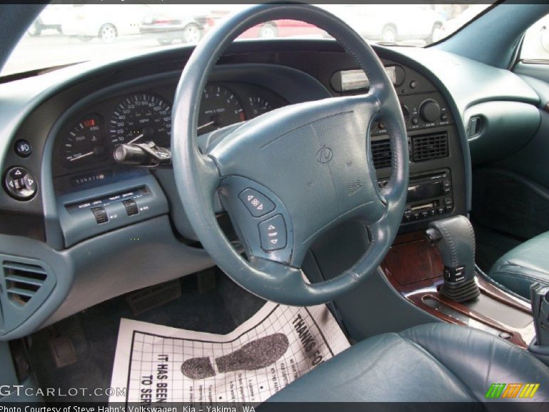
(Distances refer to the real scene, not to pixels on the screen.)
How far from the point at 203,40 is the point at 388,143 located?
850 millimetres

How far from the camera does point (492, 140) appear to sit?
212 centimetres

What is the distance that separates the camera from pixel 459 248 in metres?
1.47

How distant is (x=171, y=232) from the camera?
4.46ft

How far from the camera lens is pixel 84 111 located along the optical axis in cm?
121

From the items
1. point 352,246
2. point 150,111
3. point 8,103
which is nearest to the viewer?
point 8,103

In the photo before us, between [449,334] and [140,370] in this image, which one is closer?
[449,334]

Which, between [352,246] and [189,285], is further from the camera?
[189,285]

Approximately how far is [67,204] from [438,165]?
111 centimetres

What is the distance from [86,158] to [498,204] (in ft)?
6.01

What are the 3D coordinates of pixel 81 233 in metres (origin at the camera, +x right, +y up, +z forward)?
(-0.43, -0.06, 1.19)

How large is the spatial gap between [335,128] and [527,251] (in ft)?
3.25

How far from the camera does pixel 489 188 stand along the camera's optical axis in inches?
95.0

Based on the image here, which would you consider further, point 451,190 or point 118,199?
point 451,190

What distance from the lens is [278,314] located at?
1769 millimetres

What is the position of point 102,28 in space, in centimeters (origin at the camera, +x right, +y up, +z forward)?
(-43, 44, 132)

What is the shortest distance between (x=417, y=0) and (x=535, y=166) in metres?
0.89

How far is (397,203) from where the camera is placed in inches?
45.5

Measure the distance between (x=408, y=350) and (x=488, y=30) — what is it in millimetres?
1599

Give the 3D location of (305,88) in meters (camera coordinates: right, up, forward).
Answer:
(0.09, 0.33, 1.49)

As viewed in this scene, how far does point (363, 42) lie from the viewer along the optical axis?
1.08 metres

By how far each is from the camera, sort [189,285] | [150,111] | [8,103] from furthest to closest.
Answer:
[189,285] > [150,111] > [8,103]

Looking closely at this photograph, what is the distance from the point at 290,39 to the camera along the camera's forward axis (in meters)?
1.33
